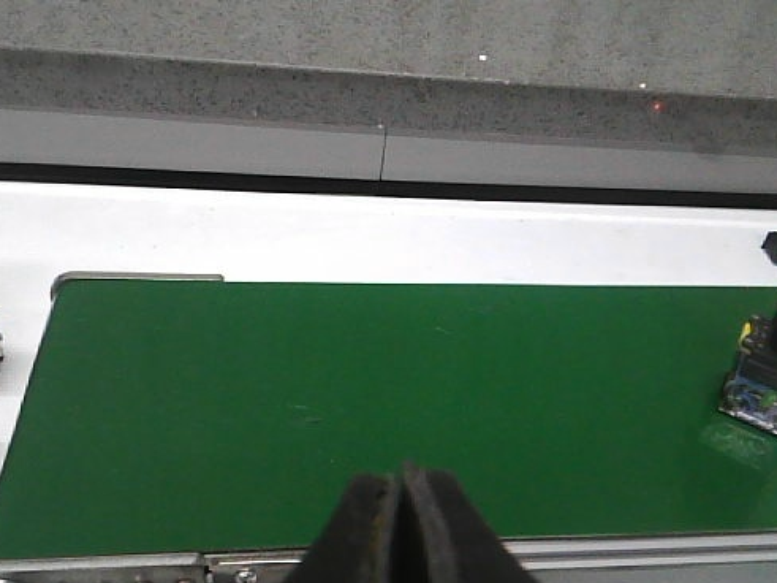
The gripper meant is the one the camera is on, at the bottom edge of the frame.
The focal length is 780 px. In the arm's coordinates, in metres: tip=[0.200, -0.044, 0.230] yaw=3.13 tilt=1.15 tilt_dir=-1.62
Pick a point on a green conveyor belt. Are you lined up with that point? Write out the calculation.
Green conveyor belt: at (201, 415)
Where the gripper would land if lowered vertically: below the picture
Offset right in the picture ≈ -0.063 m
Offset up in the picture ≈ 0.152 m
Picture right, in the arm's axes = (cos(yaw), sin(yaw)) = (cos(3.13), sin(3.13)) = (-1.000, 0.012)
Picture up, in the arm's axes = (-sin(yaw), cos(yaw)) = (-0.012, -1.000)
Move = offset right × picture right + offset up × picture up = -0.063 × (-1.000, 0.012) + 0.152 × (-0.012, -1.000) = (0.061, -0.153) m
Goal = tip + move = (0.200, -0.044) + (0.061, -0.153) = (0.261, -0.197) m
Length of the move = √(0.061² + (-0.153)²) = 0.165 m
Lined up (within 0.02 m)? 0.165 ≥ 0.02, so no
